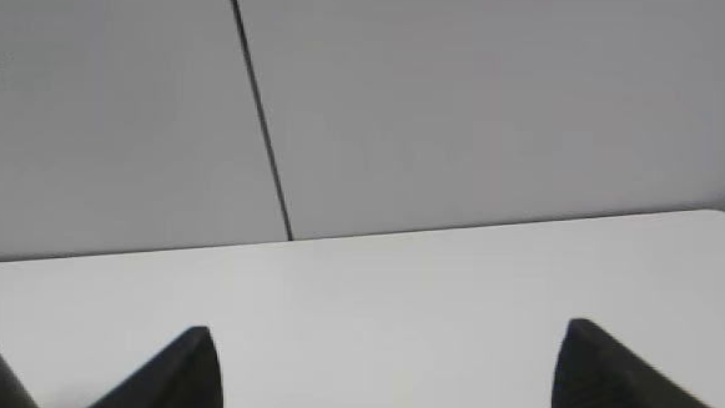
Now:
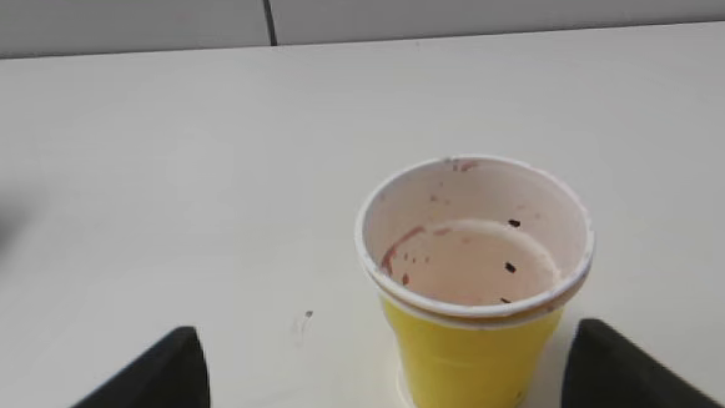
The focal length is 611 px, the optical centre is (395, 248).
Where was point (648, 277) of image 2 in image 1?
out of view
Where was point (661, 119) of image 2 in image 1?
[612, 317]
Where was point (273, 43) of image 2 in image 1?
[290, 238]
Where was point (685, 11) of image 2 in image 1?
[634, 204]
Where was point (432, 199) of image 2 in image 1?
out of view
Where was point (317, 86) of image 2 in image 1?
[329, 284]
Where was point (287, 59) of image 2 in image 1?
[303, 255]
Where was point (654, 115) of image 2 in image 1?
[606, 314]
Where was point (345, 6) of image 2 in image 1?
[350, 210]
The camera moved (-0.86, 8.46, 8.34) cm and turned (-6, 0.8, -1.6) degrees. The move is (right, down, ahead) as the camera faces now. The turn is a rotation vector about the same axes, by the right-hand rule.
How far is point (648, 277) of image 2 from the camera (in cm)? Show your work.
Match in image 1: out of view, so can't triangulate
Depth by eye ≈ 27.7 cm
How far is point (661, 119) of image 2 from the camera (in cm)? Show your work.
Match in image 1: (612, 317)
Lens distortion: small
Corrected for the turn = (612, 317) rotated by (6, -0.8, 1.6) degrees = (600, 258)
Parallax in y = 258 - 119 = 139 px
Pixels from centre = 258 - 248 = 10 px
Depth = (focal length × move down - pixels from centre × move ahead) / parallax = (611 × 8.46 - 10 × 8.34) / 139 = (5169.06 - 83.4) / 139 = 5085.66 / 139 = 36.6 cm
